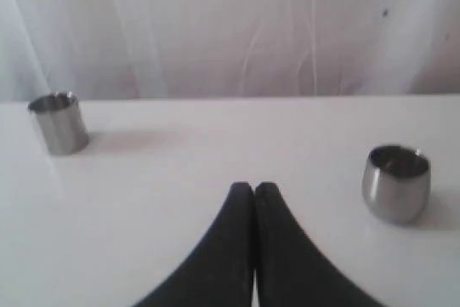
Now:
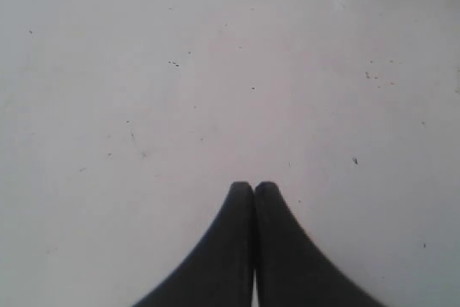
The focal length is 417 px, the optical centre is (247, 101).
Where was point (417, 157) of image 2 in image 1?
out of view
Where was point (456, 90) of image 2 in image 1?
out of view
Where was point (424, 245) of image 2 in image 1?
out of view
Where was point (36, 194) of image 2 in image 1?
out of view
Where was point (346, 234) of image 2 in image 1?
out of view
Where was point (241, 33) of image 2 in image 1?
hidden
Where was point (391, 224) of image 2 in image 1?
out of view
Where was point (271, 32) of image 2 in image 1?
hidden
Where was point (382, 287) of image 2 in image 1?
out of view
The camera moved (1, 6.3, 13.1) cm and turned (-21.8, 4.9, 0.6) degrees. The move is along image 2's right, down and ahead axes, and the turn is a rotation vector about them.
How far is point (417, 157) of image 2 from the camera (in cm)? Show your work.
Match in image 1: out of view, so can't triangulate
Estimated depth ≈ 27.3 cm
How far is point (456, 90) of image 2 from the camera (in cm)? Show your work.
Match in image 1: out of view, so can't triangulate
Estimated depth ≈ 31.2 cm
